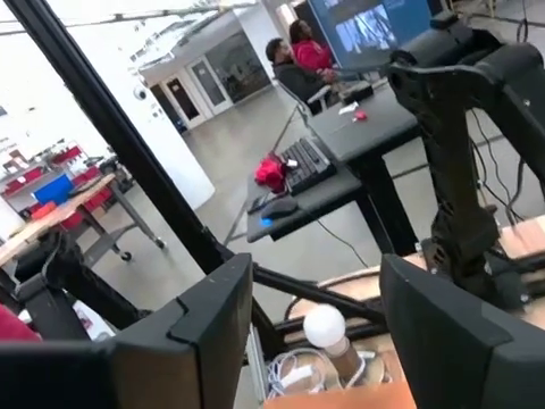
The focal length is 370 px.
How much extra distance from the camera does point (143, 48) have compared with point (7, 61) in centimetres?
77 centimeters
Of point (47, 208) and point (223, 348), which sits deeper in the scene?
point (47, 208)
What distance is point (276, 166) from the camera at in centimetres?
129 centimeters
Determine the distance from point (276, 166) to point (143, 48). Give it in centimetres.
451 centimeters
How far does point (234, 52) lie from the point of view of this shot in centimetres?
518 centimeters
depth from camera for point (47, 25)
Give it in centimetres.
43 centimeters
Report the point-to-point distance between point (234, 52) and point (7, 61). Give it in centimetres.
269 centimeters
